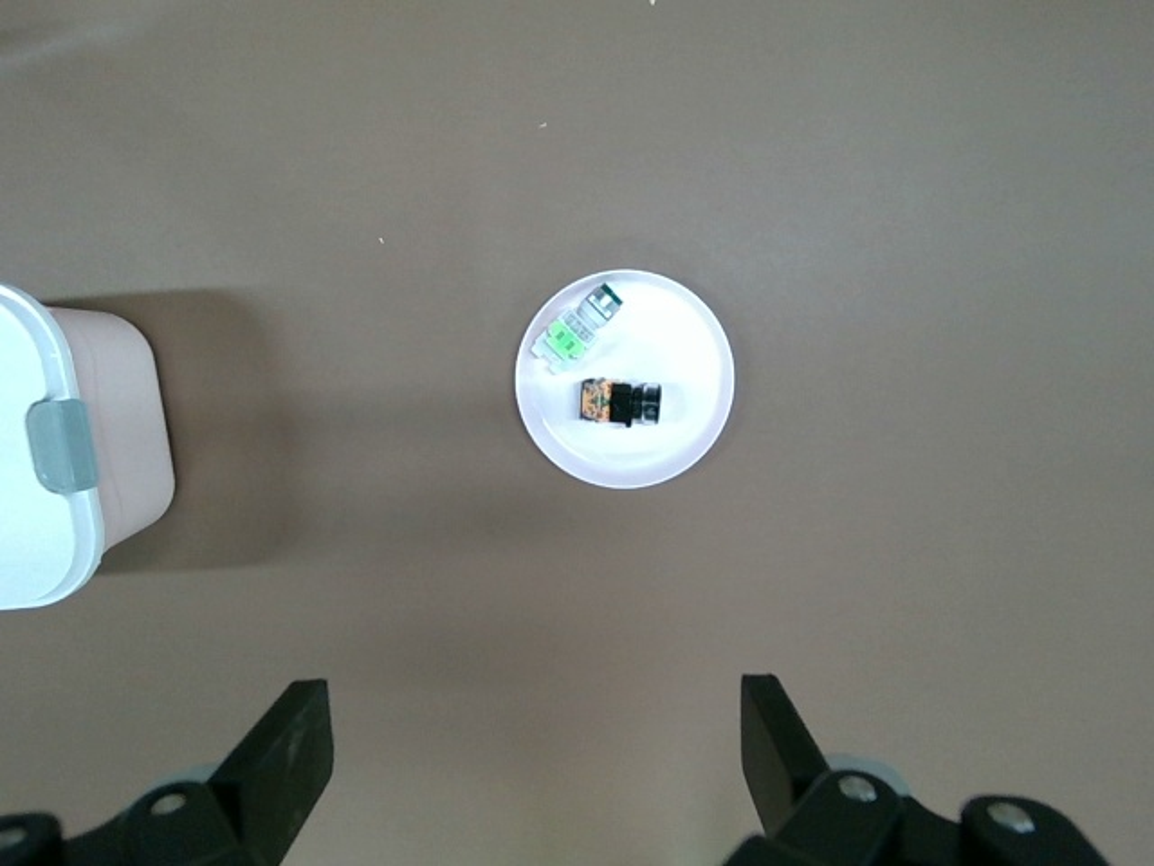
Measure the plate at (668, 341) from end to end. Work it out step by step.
Physical span ≈ 18.4 cm
Edge pixels: (624, 271), (624, 488)
Span in the image = 488 − 271 = 217 px
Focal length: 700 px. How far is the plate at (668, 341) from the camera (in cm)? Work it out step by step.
Distance = focal length × physical span / span in the image = 700 × 18.4 / 217 = 59.4 cm
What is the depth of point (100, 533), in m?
0.506
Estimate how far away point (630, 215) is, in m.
0.584
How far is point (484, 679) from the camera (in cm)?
66.1
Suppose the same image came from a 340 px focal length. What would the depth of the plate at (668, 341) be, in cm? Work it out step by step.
Distance = focal length × physical span / span in the image = 340 × 18.4 / 217 = 28.8 cm
